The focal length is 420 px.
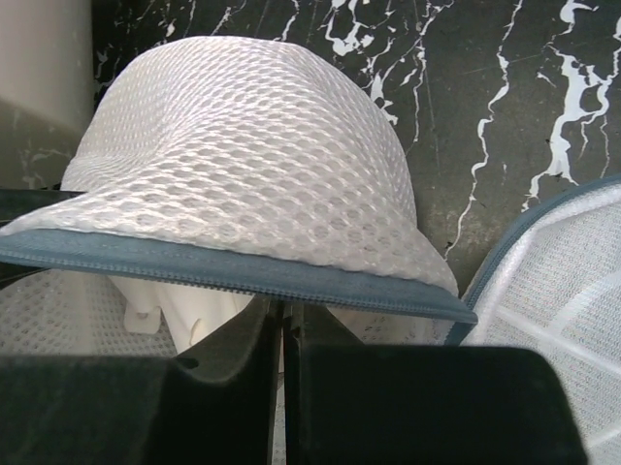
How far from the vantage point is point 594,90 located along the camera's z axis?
0.207 m

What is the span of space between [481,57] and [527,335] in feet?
0.479

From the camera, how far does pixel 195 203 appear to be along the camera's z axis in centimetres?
8.3

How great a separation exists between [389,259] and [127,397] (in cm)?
6.9

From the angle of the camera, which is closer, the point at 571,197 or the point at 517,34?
the point at 571,197

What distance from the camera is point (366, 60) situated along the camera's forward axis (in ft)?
0.812

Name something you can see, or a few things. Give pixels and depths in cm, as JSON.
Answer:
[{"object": "laundry bag", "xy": [256, 165], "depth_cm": 9.5}]

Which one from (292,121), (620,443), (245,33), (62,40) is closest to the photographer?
(292,121)

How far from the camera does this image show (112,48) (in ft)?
1.032

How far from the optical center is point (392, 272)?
0.092 metres

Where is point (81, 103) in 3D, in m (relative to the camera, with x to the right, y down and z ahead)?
(-0.127, -0.072, 0.232)

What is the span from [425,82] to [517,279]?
117 millimetres

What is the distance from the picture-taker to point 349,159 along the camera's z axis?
10.7 centimetres

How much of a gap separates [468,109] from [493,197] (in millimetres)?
49

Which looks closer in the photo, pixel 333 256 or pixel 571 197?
pixel 333 256

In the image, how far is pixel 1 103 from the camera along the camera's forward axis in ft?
0.585

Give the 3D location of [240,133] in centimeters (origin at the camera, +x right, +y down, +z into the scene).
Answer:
(-1.7, -2.4, 10.2)

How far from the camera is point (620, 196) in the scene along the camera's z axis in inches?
7.49
